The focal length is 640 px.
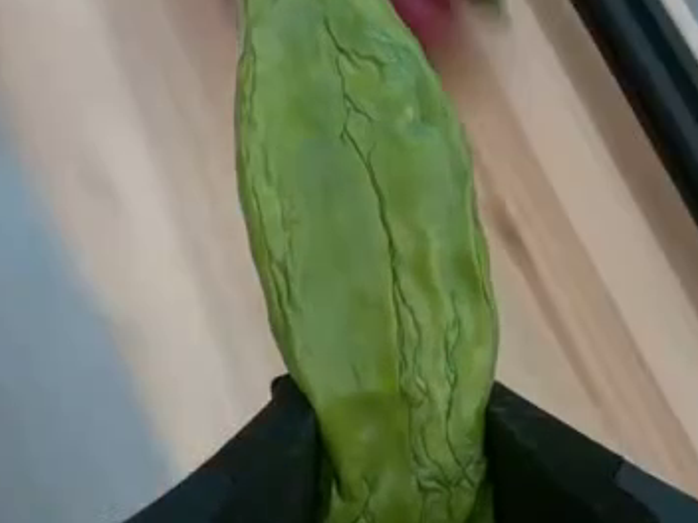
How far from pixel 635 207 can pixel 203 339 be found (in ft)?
0.536

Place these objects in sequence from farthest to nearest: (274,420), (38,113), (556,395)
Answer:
(38,113), (556,395), (274,420)

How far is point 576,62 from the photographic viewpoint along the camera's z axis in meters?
0.249

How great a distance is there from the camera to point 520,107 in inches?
9.67

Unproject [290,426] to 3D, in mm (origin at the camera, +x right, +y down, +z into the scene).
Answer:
(-8, 22, 83)

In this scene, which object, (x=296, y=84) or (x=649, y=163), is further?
(x=649, y=163)

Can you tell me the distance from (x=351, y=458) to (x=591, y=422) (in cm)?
15.4

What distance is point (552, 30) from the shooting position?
0.829ft

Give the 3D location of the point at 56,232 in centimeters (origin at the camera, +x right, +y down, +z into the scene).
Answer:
(-10.9, -1.1, 23.8)

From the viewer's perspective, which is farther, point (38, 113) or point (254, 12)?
point (38, 113)

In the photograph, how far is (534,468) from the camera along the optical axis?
0.074 metres

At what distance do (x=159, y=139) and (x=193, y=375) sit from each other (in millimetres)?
92

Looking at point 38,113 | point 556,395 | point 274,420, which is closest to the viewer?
point 274,420

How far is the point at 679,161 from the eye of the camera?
0.770 feet

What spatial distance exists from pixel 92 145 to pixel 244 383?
4.33 inches

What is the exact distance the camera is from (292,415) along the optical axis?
0.087m

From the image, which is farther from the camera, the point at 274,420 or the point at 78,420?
the point at 78,420

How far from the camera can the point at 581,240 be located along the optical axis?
0.760 ft

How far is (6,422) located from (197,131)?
0.126 meters

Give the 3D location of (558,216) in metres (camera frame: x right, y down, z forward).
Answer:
(0.076, -0.016, 0.234)

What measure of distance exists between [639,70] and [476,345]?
0.632ft

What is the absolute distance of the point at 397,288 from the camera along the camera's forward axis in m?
0.088

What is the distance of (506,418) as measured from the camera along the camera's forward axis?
0.086 meters
